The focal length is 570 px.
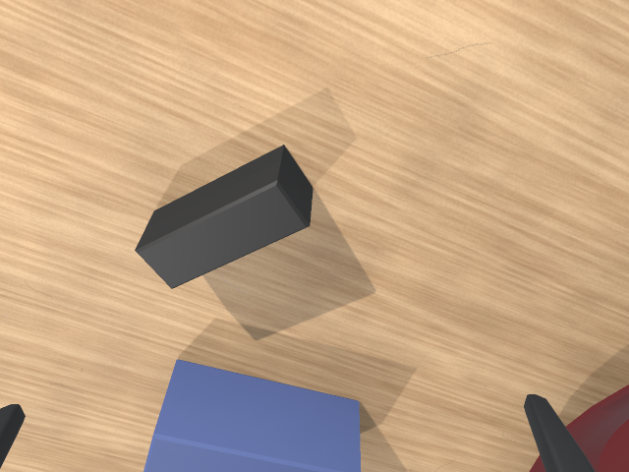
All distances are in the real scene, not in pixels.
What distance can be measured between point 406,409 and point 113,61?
192 millimetres

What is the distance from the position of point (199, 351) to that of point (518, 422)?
6.06 inches

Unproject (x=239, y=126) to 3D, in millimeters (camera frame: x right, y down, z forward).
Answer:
(-24, -35, 185)

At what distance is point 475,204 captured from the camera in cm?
19.8

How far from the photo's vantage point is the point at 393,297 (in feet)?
0.738

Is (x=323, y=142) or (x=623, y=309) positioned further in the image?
(x=623, y=309)

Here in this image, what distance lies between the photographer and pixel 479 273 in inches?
8.51

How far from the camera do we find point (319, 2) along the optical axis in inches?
6.34

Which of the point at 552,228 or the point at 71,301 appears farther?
the point at 71,301

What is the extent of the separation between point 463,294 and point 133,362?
0.475 ft

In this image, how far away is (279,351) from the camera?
0.806 ft

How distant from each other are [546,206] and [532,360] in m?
0.080

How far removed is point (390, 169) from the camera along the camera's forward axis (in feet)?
0.627

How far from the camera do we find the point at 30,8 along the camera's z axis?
0.166 metres

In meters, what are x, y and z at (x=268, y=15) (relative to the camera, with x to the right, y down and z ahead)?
(-0.013, -0.063, 0.164)

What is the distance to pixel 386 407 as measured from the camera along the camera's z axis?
265mm
